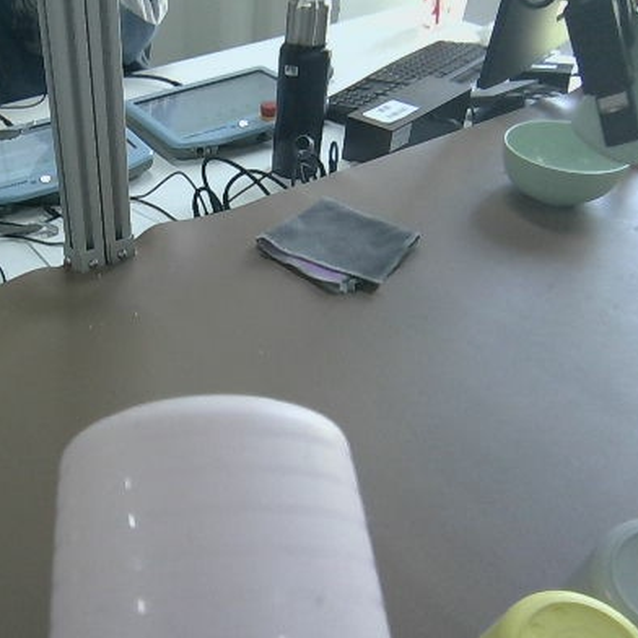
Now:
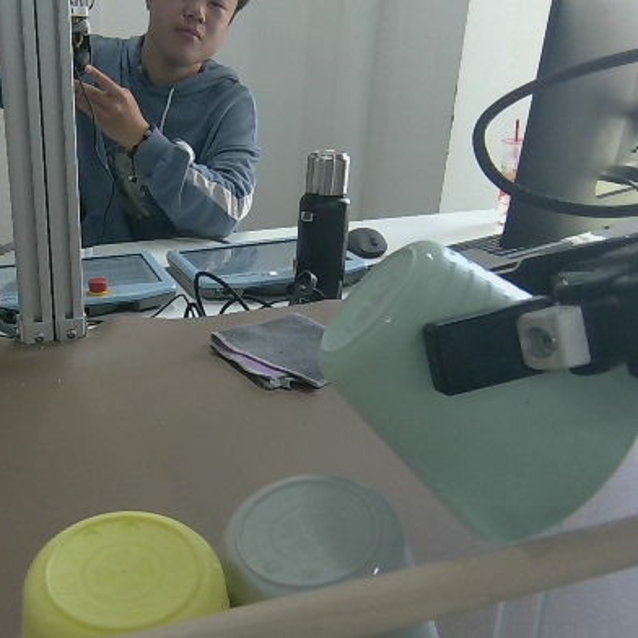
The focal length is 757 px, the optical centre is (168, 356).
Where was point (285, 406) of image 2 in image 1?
[359, 312]
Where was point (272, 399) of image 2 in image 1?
[343, 305]
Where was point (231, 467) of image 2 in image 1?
[347, 392]
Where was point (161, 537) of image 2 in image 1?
[589, 618]
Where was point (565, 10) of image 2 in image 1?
out of view
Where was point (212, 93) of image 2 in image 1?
out of view
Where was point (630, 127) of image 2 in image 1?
out of view
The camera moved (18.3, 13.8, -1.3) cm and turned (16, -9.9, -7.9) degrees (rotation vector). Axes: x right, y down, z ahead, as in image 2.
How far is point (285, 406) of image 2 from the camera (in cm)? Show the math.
Match in image 1: (359, 312)
Lens distortion: small
Corrected for the turn = (359, 312) rotated by (-16, 9.9, 7.9) degrees = (504, 569)
Shift in x = 504 - 285 = 219 px
Pixels from centre = 504 - 168 = 336 px
Depth = (focal length · move right - pixels from centre · move ahead) / shift = (757 · 18.3 - 336 · (-1.3)) / 219 = (13853.1 - (-436.8)) / 219 = 14289.9 / 219 = 65.3 cm
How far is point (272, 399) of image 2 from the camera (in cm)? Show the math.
Match in image 1: (343, 305)
Lens distortion: small
Corrected for the turn = (343, 305) rotated by (-16, 9.9, 7.9) degrees = (486, 559)
Shift in x = 486 - 272 = 214 px
Pixels from centre = 486 - 168 = 318 px
Depth = (focal length · move right - pixels from centre · move ahead) / shift = (757 · 18.3 - 318 · (-1.3)) / 214 = (13853.1 - (-413.4)) / 214 = 14266.5 / 214 = 66.7 cm
